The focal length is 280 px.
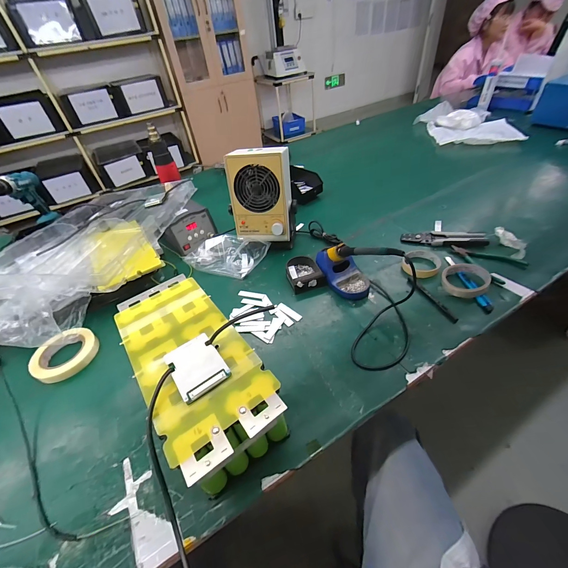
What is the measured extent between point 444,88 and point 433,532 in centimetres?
204.8

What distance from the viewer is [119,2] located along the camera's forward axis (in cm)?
186.5

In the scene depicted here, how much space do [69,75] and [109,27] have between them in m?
0.439

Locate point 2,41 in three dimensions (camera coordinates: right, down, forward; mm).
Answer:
(-1780, -1532, 1764)

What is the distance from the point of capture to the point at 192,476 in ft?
0.890

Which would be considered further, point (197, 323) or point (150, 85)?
point (150, 85)

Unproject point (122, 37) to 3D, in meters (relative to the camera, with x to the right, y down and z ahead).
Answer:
(-1.159, -1.769, 2.002)

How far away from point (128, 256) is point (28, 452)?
36.6cm

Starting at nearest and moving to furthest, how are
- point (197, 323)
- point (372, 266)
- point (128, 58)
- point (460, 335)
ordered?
point (197, 323) < point (460, 335) < point (372, 266) < point (128, 58)

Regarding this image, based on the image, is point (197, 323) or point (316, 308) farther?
point (316, 308)

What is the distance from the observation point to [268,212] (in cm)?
68.8

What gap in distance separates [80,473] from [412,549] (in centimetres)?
50.8

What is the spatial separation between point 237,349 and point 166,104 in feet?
8.833

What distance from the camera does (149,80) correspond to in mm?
2227

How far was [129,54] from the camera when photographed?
2.096m

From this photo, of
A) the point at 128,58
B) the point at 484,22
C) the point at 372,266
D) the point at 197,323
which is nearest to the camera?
the point at 197,323

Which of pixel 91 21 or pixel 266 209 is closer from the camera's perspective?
pixel 266 209

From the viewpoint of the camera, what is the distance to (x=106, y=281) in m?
0.563

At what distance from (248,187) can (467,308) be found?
21.31 inches

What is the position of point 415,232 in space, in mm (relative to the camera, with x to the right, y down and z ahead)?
(342, -133, 728)

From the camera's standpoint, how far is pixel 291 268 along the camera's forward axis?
68.3 cm

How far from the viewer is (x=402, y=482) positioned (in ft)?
1.630

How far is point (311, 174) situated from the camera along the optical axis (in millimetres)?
932
